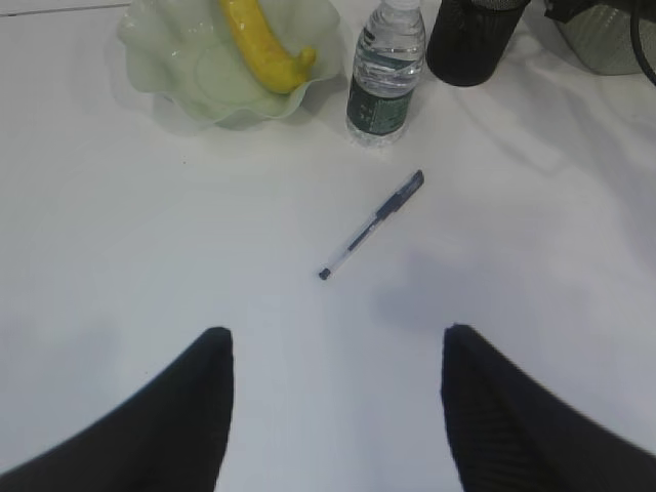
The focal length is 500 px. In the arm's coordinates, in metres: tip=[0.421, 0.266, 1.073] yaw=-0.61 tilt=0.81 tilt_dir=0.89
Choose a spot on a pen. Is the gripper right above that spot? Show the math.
Pen: pixel (371, 226)
Going straight down, the gripper lands at: (302, 435)
Gap right in the picture: about 0.060 m
Gap up in the picture: about 0.183 m
Picture right, in the arm's axes = (cos(yaw), sin(yaw)) = (cos(-0.61), sin(-0.61)) = (0.820, -0.573)
Picture up, in the arm's axes = (-sin(yaw), cos(yaw)) = (0.573, 0.820)
Move = gap right * picture right + gap up * picture up = 0.060 * (0.820, -0.573) + 0.183 * (0.573, 0.820) = (0.154, 0.116) m
Target = tip + move = (0.421, 0.266) + (0.154, 0.116) = (0.575, 0.382) m
Distance to move = sqrt(0.154^2 + 0.116^2) = 0.193 m
Lined up (within 0.02 m)? 0.193 >= 0.02, so no
